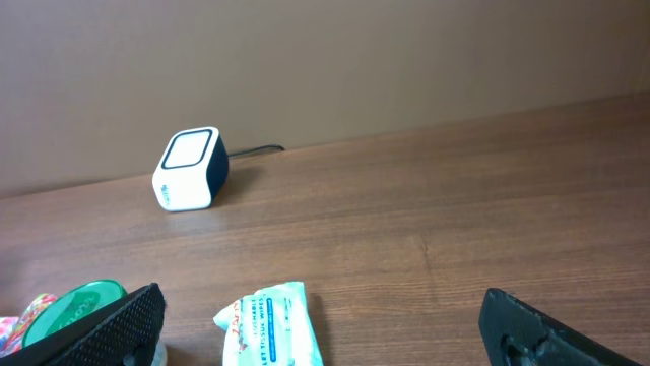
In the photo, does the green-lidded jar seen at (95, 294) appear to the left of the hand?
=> yes
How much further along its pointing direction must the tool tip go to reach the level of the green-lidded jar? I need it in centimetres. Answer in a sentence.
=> The green-lidded jar is 11.2 cm ahead.
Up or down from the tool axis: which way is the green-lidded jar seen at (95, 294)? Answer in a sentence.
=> It's down.
